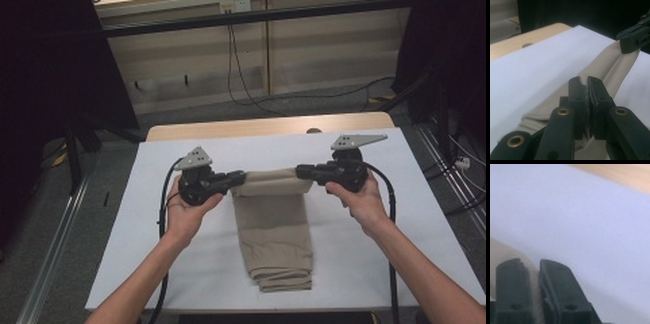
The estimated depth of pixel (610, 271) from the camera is 0.308m.
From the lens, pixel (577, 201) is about 0.407m away.
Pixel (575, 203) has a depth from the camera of 0.406m.
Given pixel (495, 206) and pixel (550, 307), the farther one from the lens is pixel (495, 206).
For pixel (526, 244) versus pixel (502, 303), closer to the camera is pixel (502, 303).
